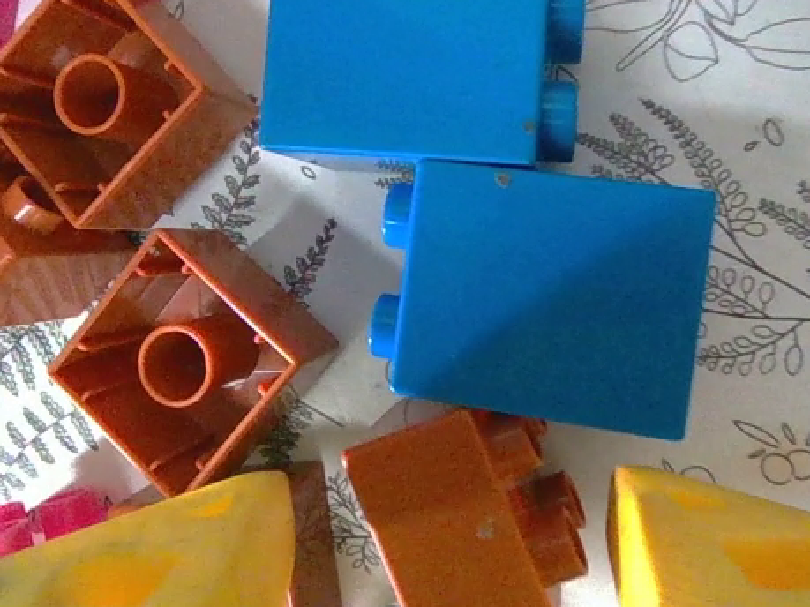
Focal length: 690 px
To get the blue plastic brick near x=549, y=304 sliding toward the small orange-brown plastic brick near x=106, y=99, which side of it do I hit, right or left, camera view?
Right

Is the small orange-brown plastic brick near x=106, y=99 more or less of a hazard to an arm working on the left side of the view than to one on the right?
More

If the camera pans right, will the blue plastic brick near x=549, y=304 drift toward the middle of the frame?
Yes

